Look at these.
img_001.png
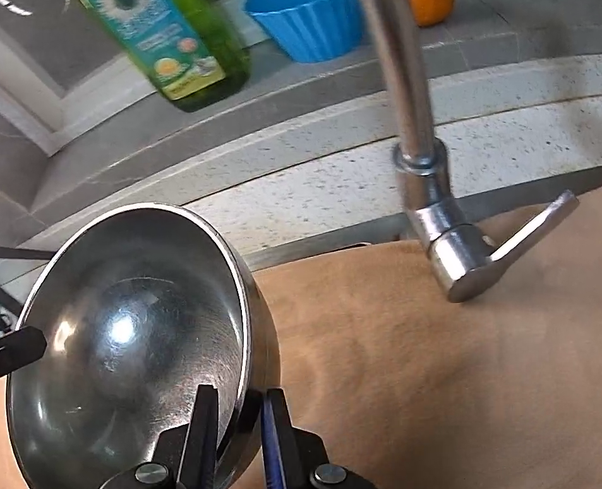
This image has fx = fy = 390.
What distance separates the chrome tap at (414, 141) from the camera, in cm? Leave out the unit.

21

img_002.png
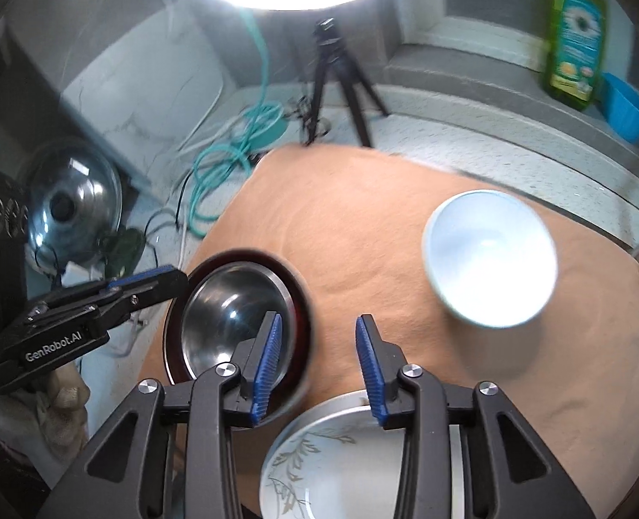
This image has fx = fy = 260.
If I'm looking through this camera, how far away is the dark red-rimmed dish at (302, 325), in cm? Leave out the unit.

17

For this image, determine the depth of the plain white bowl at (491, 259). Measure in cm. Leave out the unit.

19

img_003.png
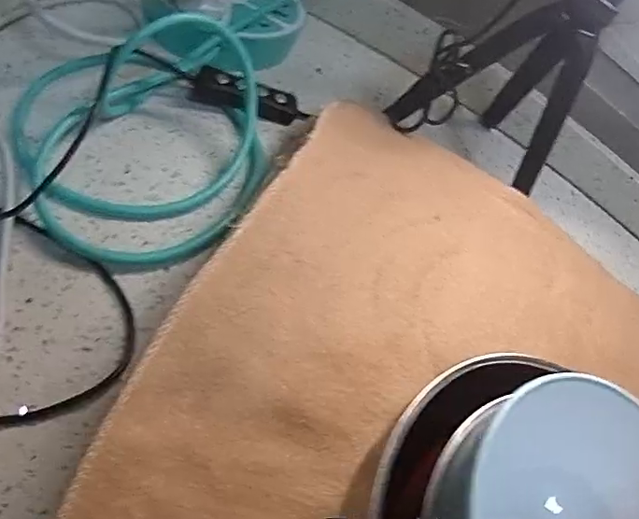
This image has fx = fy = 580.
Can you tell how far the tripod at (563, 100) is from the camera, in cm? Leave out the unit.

33

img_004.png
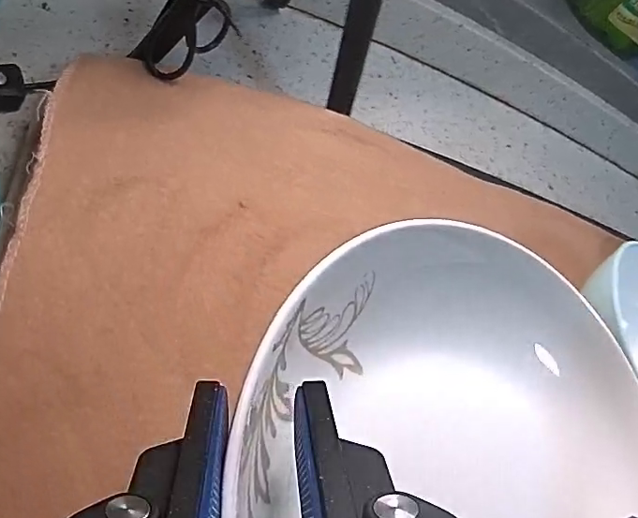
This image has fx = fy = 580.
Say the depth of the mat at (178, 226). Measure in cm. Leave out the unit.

21

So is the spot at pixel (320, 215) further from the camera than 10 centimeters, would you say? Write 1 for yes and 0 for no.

1

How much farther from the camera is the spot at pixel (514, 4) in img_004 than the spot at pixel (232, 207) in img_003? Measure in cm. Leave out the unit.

8

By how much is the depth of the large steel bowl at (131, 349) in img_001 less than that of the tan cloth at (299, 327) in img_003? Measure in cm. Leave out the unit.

7

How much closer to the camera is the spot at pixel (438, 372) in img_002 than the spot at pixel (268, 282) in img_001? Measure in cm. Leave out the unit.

11

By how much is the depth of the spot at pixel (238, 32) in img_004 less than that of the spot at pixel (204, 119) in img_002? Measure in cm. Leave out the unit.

12

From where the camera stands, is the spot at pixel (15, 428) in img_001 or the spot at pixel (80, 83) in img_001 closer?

spot at pixel (15, 428) in img_001

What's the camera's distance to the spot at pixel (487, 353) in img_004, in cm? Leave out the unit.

19

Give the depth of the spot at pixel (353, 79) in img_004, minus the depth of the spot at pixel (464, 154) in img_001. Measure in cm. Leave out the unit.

-7

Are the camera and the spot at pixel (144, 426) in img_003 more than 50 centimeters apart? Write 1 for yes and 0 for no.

0

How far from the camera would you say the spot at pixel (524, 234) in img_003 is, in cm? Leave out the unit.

35

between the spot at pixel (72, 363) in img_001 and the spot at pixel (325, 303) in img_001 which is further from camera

spot at pixel (325, 303) in img_001

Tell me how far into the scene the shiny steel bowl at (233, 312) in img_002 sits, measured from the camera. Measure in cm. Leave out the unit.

21

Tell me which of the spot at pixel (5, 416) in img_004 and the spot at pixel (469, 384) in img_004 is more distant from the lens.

spot at pixel (469, 384) in img_004

